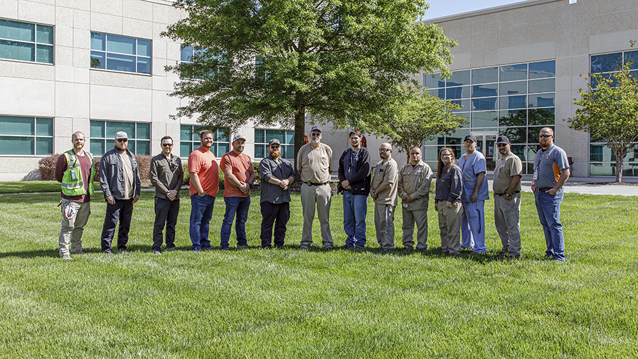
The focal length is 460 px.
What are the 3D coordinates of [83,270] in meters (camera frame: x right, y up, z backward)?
(-3.14, -1.22, -6.13)

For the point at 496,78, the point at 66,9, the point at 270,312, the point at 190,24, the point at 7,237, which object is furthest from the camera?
the point at 496,78

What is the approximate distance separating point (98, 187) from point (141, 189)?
1909 mm

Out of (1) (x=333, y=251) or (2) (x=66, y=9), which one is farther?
(2) (x=66, y=9)

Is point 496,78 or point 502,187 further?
point 496,78

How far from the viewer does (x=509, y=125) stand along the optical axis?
1271 inches

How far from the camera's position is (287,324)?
4.28 m

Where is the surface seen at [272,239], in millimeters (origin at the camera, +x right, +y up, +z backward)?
(-897, -1168, -8930)

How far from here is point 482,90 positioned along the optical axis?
33.7m

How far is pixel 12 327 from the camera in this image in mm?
4148

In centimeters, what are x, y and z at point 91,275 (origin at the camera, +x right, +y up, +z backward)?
(-292, -123, -589)

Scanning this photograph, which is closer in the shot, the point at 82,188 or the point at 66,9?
the point at 82,188

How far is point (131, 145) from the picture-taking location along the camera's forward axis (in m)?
27.3

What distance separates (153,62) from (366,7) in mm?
15984

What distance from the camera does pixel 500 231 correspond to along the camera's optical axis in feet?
24.6

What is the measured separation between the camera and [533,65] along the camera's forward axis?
31.7 metres

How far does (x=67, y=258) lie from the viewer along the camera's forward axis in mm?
6852

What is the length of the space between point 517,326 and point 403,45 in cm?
1441

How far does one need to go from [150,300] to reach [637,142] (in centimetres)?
3028

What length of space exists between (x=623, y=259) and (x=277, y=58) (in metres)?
12.8

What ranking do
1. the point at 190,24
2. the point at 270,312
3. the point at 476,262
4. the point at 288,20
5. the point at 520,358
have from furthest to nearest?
the point at 190,24 → the point at 288,20 → the point at 476,262 → the point at 270,312 → the point at 520,358

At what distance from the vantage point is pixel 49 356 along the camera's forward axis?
358cm

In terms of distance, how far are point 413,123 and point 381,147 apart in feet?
67.9
